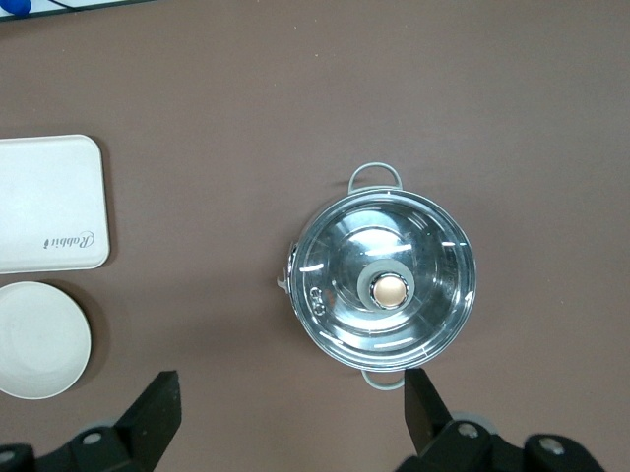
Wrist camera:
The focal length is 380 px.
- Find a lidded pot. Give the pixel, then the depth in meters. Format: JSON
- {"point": [386, 280], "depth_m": 0.45}
